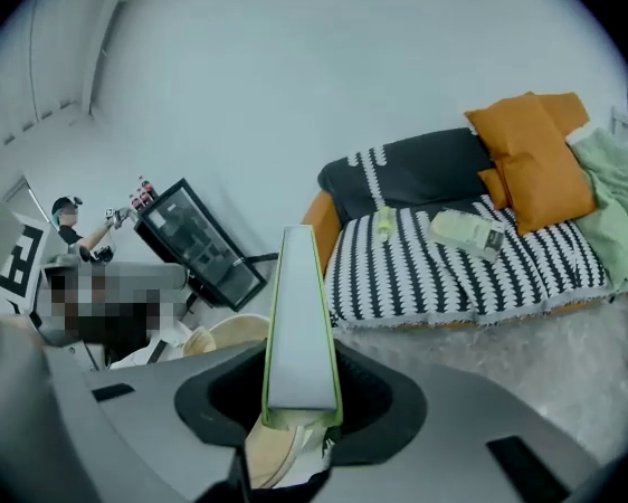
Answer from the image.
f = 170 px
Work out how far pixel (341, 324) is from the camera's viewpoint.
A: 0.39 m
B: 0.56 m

B

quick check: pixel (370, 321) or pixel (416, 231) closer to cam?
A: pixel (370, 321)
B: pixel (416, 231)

A

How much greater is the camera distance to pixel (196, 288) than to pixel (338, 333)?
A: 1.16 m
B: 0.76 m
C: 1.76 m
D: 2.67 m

B

